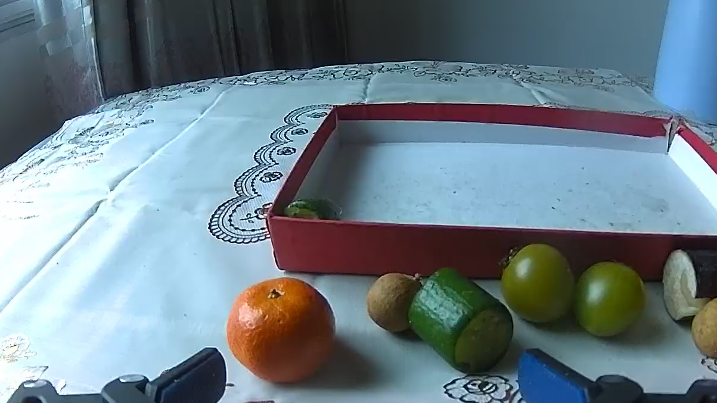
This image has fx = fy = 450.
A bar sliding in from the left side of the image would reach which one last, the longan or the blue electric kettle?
the blue electric kettle
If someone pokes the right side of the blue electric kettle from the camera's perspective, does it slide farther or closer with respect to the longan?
closer
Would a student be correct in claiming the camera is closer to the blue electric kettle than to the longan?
no
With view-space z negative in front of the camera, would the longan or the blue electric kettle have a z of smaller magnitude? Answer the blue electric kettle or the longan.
the longan
